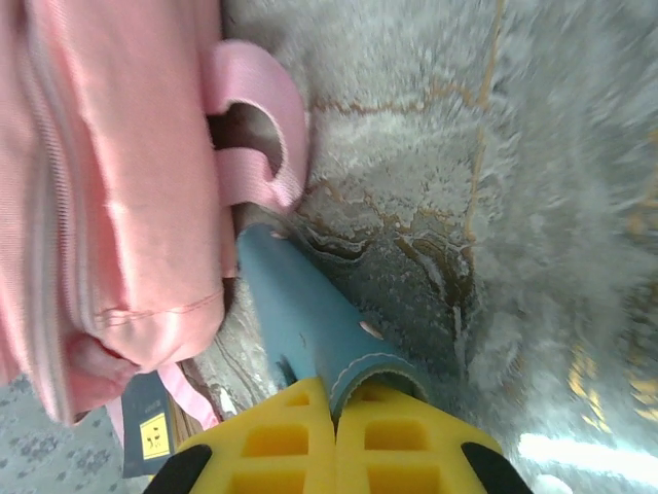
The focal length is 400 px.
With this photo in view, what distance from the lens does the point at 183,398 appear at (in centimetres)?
28.9

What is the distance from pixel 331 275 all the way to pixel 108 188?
0.085 metres

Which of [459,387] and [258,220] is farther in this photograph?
[258,220]

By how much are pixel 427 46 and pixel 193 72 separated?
0.084 meters

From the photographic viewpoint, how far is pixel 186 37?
140 mm

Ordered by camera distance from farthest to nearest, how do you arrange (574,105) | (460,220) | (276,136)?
(276,136) → (460,220) → (574,105)

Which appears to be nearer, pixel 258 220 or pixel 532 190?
pixel 532 190

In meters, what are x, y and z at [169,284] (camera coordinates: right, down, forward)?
(-0.069, 0.016, 0.172)

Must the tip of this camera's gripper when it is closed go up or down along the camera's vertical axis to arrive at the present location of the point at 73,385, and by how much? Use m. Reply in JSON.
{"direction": "down", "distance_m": 0.029}

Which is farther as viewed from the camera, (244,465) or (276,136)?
(276,136)

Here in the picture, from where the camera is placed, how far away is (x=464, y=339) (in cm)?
11.5

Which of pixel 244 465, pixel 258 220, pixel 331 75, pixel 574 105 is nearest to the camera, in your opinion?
pixel 244 465

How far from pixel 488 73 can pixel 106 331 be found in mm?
176

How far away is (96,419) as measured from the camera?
2.262ft

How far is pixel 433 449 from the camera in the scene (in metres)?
0.063

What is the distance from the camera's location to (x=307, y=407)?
0.077 m

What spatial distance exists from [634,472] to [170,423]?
0.298 m

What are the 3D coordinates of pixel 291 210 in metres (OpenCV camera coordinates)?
(-0.016, -0.015, 0.163)

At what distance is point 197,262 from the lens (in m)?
0.174

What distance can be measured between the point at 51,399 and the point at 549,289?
0.200 metres

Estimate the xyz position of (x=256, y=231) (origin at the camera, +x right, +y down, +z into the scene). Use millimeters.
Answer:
(-30, -7, 164)

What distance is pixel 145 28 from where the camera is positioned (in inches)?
5.04

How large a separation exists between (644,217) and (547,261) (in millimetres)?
21

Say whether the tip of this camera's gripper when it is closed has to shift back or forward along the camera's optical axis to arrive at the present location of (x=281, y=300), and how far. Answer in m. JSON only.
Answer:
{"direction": "forward", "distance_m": 0.027}

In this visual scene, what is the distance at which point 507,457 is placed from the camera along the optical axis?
11.2cm

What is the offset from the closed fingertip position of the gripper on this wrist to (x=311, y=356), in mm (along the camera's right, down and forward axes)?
(-6, -9, 3)

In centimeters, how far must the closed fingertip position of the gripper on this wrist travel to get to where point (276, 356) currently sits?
4.7
